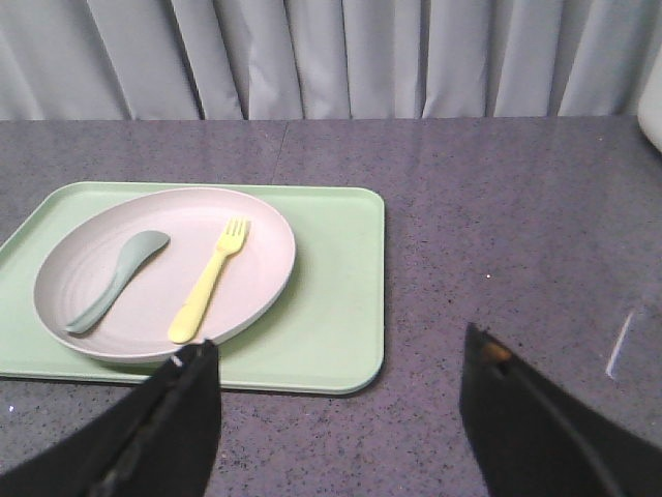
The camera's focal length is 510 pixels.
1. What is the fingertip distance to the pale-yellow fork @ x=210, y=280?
approx. 369 mm
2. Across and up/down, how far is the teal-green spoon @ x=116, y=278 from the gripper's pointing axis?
left 197 mm, down 127 mm
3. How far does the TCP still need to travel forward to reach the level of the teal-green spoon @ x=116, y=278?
approx. 322 mm
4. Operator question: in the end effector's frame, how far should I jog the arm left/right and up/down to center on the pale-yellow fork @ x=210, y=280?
left 113 mm, down 131 mm
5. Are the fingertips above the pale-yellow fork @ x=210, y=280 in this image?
no
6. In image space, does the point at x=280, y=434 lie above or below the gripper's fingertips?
below
